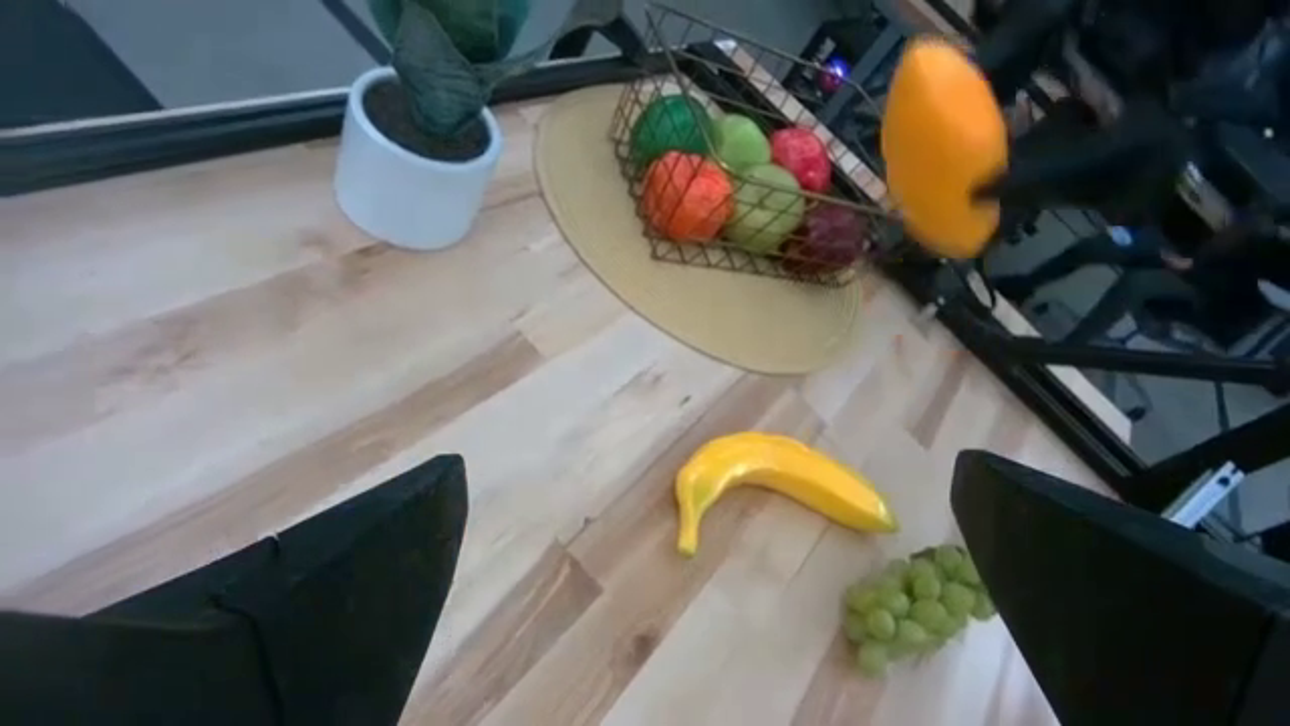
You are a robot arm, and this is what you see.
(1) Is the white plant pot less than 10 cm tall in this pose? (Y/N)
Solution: Y
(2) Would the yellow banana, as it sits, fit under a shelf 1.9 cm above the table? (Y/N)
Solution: N
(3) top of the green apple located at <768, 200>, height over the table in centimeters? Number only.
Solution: 12.3
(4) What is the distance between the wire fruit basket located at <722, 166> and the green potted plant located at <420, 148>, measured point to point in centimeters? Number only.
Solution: 20.5
